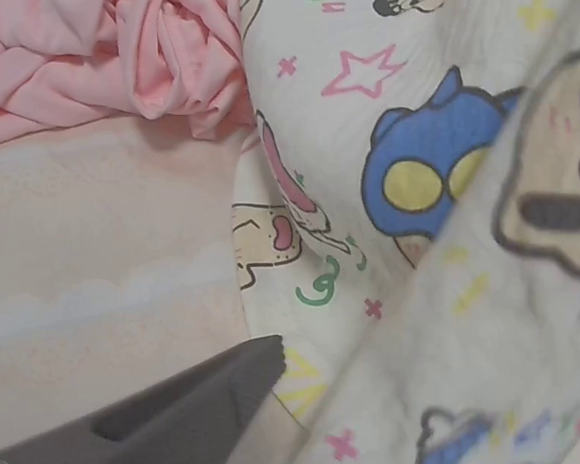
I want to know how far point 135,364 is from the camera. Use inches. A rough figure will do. 5
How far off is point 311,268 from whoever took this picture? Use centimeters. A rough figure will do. 16
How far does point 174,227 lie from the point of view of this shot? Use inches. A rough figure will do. 7
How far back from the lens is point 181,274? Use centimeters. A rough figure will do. 16
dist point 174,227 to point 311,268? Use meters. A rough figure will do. 0.06
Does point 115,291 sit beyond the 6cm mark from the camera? Yes.
